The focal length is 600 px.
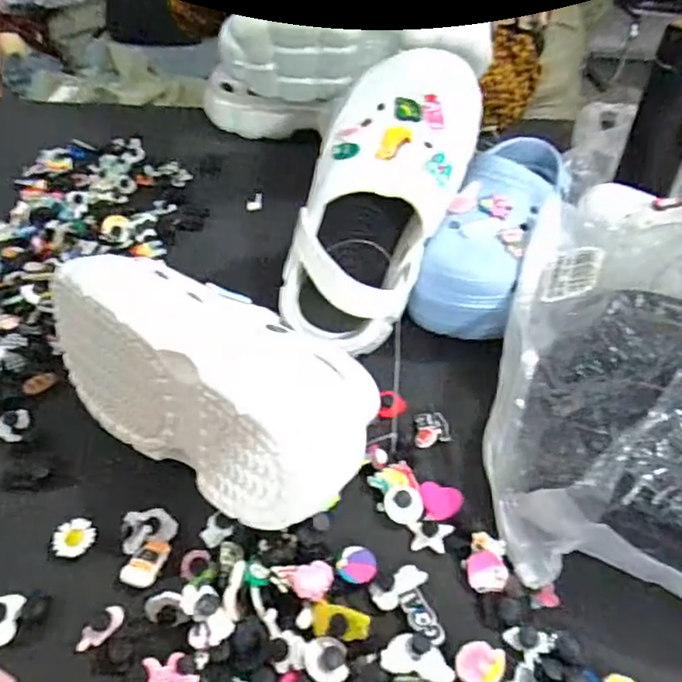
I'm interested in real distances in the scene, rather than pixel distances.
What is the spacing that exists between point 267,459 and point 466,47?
0.488 m

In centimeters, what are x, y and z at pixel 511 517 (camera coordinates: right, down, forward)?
(10.3, 10.7, 36.2)

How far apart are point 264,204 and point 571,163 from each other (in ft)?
1.190

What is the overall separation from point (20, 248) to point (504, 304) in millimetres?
462

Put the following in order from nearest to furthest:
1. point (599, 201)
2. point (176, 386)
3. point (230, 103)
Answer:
point (176, 386) < point (599, 201) < point (230, 103)

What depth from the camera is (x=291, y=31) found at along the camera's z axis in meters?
0.595

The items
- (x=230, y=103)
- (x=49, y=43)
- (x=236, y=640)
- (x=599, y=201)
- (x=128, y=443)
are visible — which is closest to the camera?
(x=236, y=640)

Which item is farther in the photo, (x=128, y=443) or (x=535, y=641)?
(x=128, y=443)

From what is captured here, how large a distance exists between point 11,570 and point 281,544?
0.162 meters

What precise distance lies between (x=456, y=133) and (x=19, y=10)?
2574mm

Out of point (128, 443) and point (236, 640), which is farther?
point (128, 443)

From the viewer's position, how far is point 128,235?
61.4cm

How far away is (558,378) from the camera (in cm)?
38.5

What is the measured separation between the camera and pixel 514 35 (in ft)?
2.615

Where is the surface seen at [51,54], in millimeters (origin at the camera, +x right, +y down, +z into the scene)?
(-1180, -1168, 2437)

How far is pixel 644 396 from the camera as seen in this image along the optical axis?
0.336 metres

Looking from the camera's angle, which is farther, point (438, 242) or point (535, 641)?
point (438, 242)

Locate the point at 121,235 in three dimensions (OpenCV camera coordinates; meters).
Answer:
(-0.225, -0.108, 0.613)

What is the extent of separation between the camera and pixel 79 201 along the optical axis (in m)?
0.661

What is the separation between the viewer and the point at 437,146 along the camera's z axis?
1.418 feet

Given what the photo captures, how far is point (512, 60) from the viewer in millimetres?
791

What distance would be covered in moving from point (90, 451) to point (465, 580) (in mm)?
266

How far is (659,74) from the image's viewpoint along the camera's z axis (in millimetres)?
592
